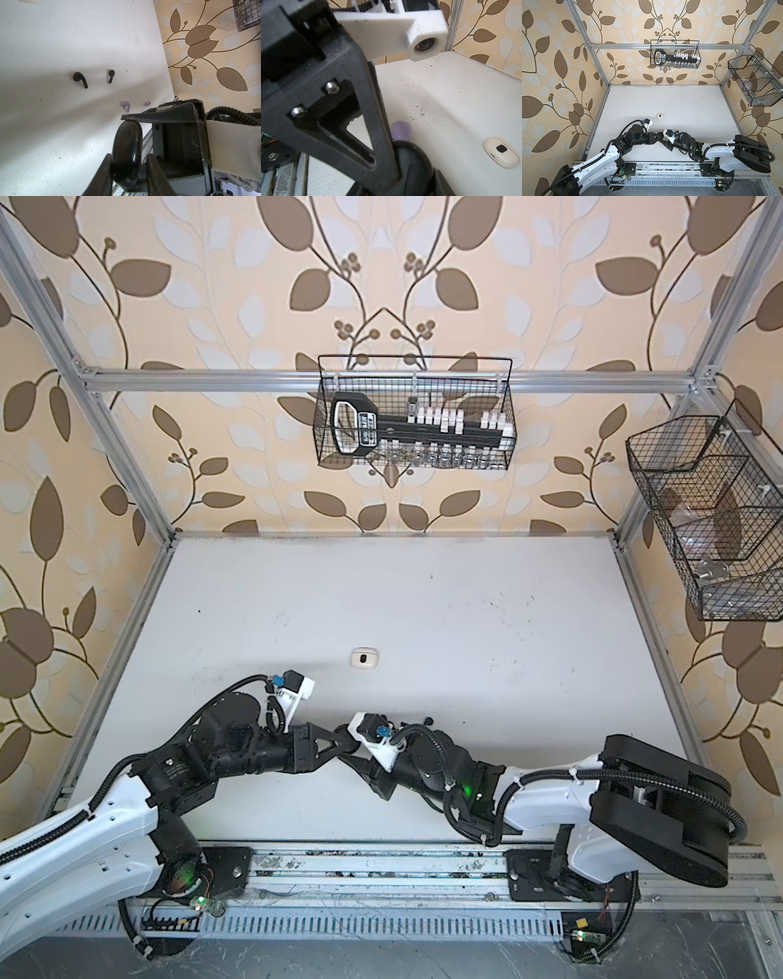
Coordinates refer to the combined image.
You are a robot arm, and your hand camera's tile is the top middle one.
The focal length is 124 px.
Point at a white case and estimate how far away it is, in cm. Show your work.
Location: (501, 153)
Opposite edges: (493, 160), (509, 144)
Apparent size = √((509 − 493)² + (160 − 144)²) = 23 px
True size ≈ 4.3 cm
Distance = focal length × true size / apparent size = 124 × 4.3 / 23 = 23.2 cm
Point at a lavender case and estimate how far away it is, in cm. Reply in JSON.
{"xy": [401, 130], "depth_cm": 26.4}
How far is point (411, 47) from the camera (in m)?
0.104
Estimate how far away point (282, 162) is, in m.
0.219
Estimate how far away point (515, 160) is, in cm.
21.9
